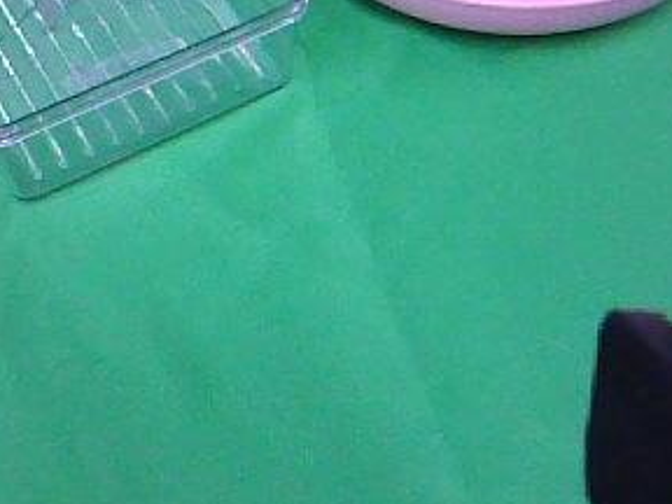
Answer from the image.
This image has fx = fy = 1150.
The surface at (451, 3) is how far from the camera? I need it in cm. Return JSON.
Answer:
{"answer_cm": 46.0}
From this vantage point, how far off is the surface at (663, 92)? I need it in cm. Return JSON.
Answer:
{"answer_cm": 46.8}
Camera-to-surface at (663, 260) range? I need it in cm. Return JSON.
Answer:
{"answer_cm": 42.6}
Between the surface at (460, 437) and the surface at (152, 22), which is nearer the lens? Return JSON.
Answer:
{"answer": "surface at (460, 437)"}
Quick check: how far is the surface at (451, 3) from the surface at (663, 260)? I need it in cm. Return JSON.
Answer:
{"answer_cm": 12.8}
Next, the distance between the surface at (460, 437) and the surface at (152, 22). I need it in cm. Return JSON.
Answer:
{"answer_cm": 21.7}
Report the depth value at the surface at (498, 220). I need it in cm. Return JSON.
Answer:
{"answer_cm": 43.3}
Using depth, how far is the surface at (663, 92) from the surface at (309, 66)? I need it in cm. Return JSON.
Answer:
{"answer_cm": 14.2}
